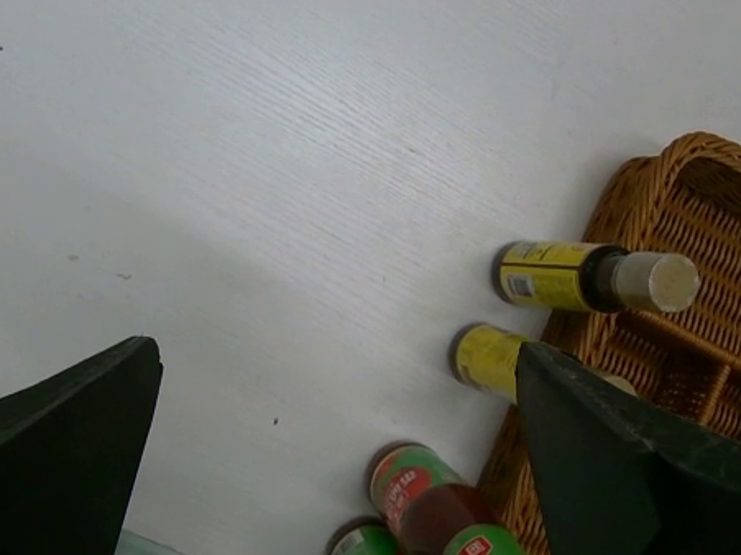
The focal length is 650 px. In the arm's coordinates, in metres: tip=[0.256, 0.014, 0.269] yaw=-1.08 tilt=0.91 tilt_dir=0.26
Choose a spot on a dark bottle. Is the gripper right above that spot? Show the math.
Dark bottle: pixel (462, 550)
Going straight down, the gripper lands at: (238, 304)
Offset right in the picture ≈ 0.089 m
Offset up in the picture ≈ -0.108 m
Picture right, in the arm's axes = (cos(yaw), sin(yaw)) = (cos(-1.08), sin(-1.08)) = (0.471, -0.882)
Picture up, in the arm's axes = (-sin(yaw), cos(yaw)) = (0.882, 0.471)
Move = offset right × picture right + offset up × picture up = 0.089 × (0.471, -0.882) + (-0.108) × (0.882, 0.471) = (-0.053, -0.129) m
Target = tip + move = (0.256, 0.014) + (-0.053, -0.129) = (0.203, -0.115) m
Length of the move = √((-0.053)² + (-0.129)²) = 0.139 m
Lined up (within 0.02 m)? 0.139 ≥ 0.02, so no
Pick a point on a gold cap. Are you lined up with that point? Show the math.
Gold cap: pixel (653, 283)
Going straight down, the gripper lands at: (238, 304)
Offset right in the picture ≈ 0.173 m
Offset up in the picture ≈ 0.014 m
Picture right, in the arm's axes = (cos(yaw), sin(yaw)) = (cos(-1.08), sin(-1.08)) = (0.471, -0.882)
Picture up, in the arm's axes = (-sin(yaw), cos(yaw)) = (0.882, 0.471)
Move = offset right × picture right + offset up × picture up = 0.173 × (0.471, -0.882) + 0.014 × (0.882, 0.471) = (0.094, -0.146) m
Target = tip + move = (0.256, 0.014) + (0.094, -0.146) = (0.350, -0.132) m
Length of the move = √(0.094² + (-0.146)²) = 0.174 m
Lined up (within 0.02 m)? 0.174 ≥ 0.02, so no
